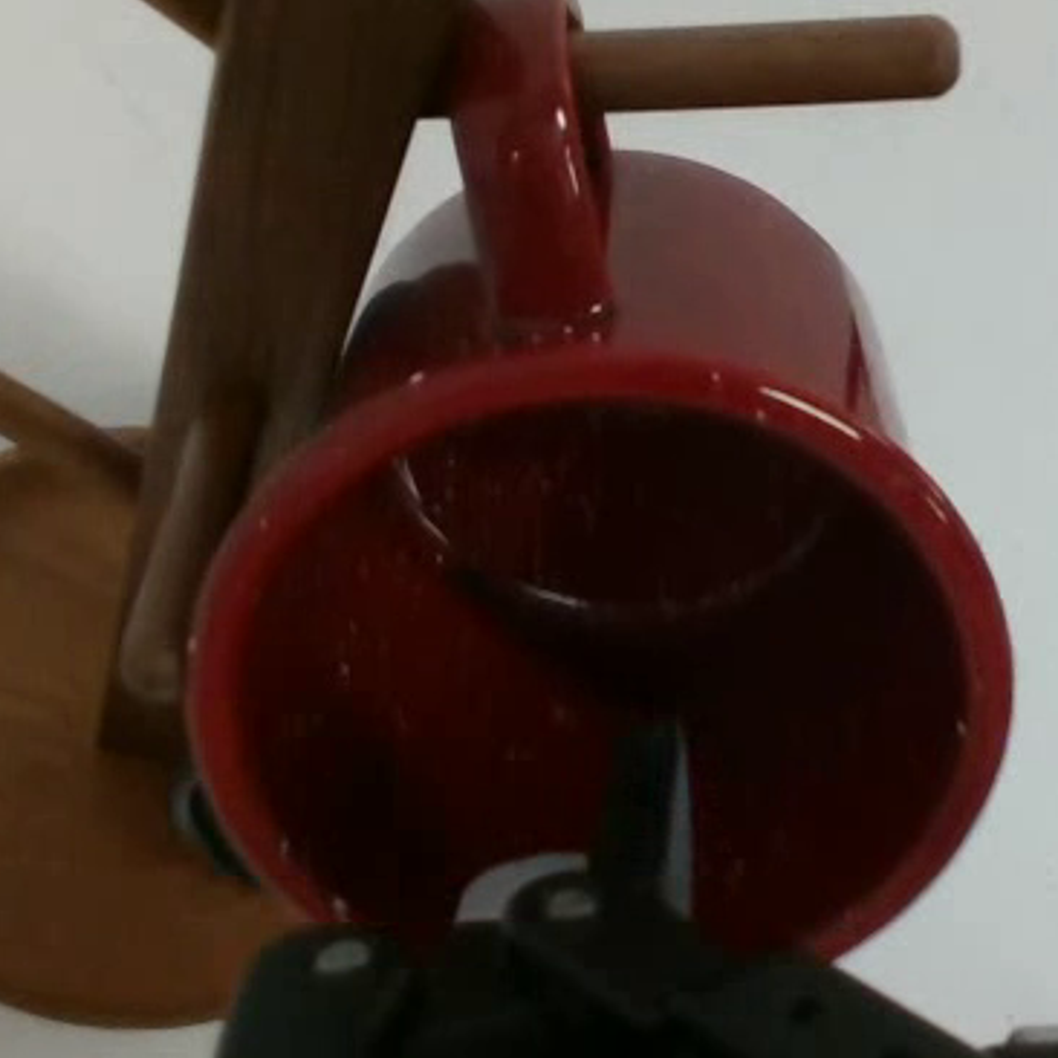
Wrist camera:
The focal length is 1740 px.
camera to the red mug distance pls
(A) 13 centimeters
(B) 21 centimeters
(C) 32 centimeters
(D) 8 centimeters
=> B
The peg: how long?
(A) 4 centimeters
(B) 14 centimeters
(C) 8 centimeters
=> A
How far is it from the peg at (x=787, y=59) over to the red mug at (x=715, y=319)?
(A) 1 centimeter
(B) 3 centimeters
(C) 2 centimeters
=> B
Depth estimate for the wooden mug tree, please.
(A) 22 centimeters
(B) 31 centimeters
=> A
